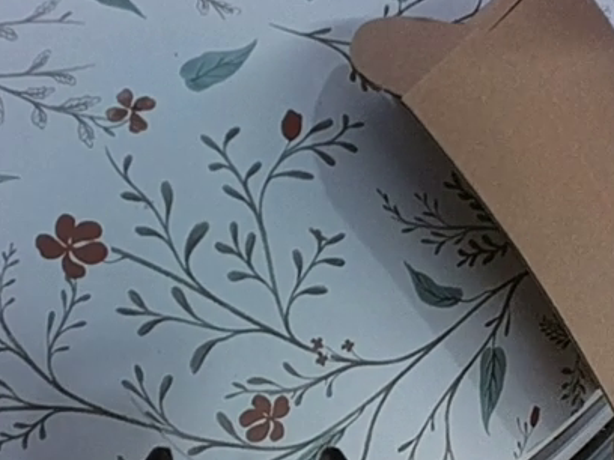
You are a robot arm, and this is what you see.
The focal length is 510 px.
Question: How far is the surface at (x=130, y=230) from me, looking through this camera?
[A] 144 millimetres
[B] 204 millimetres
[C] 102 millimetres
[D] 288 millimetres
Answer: A

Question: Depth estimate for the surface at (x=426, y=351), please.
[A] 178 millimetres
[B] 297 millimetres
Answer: A

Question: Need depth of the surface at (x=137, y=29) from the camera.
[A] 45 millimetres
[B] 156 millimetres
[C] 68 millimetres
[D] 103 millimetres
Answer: B

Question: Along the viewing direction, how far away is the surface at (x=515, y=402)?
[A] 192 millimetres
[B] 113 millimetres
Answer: A

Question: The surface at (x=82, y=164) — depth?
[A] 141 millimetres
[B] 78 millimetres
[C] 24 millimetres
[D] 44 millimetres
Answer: A

